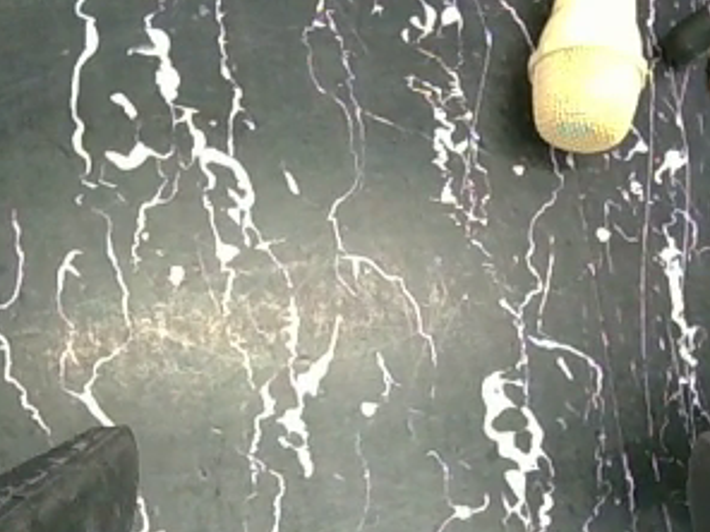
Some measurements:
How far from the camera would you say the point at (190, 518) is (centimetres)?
34.5 centimetres.
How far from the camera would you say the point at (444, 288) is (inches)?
15.4 inches.
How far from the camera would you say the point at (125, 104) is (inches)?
14.6 inches.
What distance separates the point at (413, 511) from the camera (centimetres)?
36.9 centimetres.
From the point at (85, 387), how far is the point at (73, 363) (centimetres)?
1.0 centimetres.
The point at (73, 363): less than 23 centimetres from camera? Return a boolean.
False
